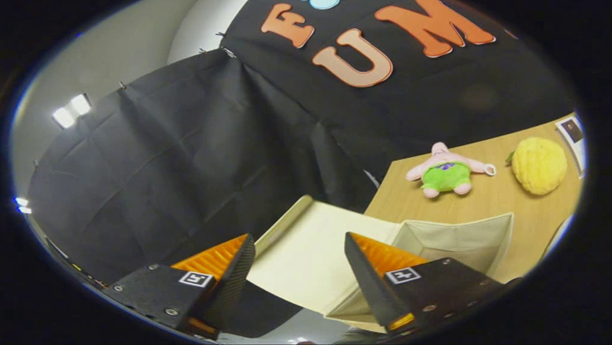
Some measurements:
> What's farther from the viewpoint: the plush star at 445,171 or the box at 450,238?
That's the plush star.
> how about the surface at 193,180, is it farther than 100 cm from the camera
No
> From the camera, how far is the surface at 455,148?
It's about 54.9 cm away.
